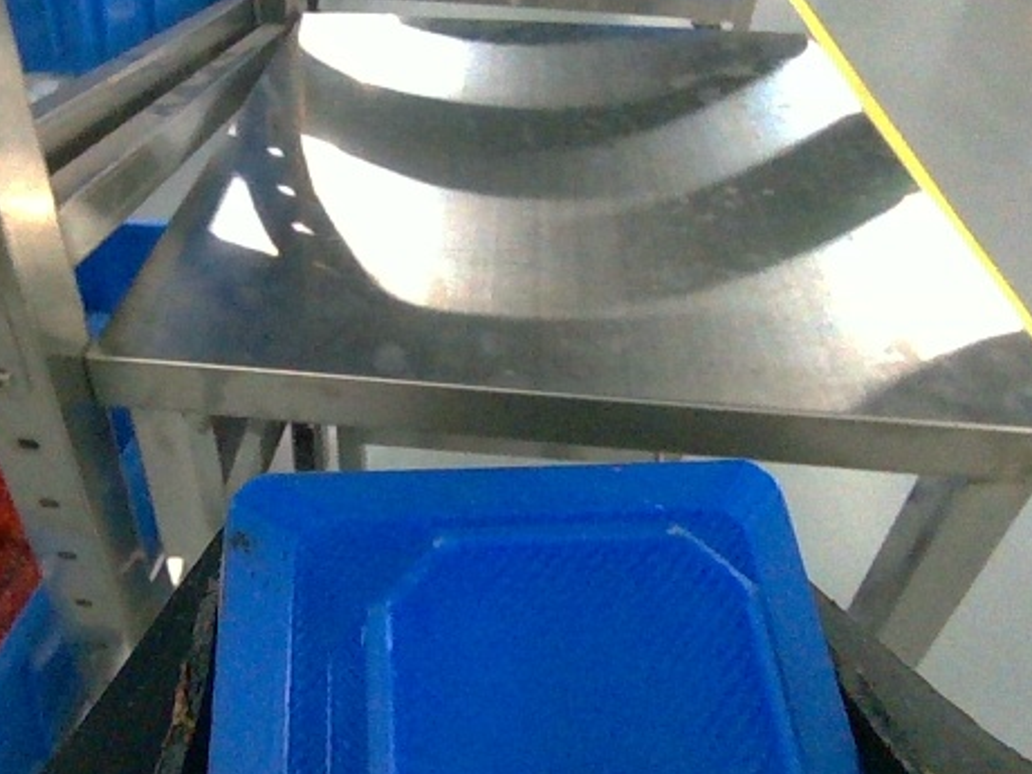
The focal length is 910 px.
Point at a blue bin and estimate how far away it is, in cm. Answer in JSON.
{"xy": [528, 683], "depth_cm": 6.8}
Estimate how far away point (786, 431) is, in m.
0.482
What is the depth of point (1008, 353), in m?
0.513
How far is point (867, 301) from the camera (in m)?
0.559
